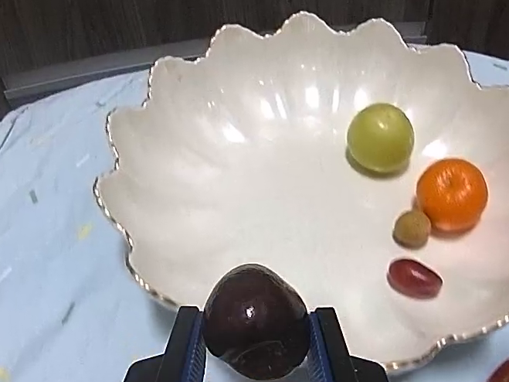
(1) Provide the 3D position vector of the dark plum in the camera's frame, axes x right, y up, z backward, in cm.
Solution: (0.0, -3.0, -10.7)
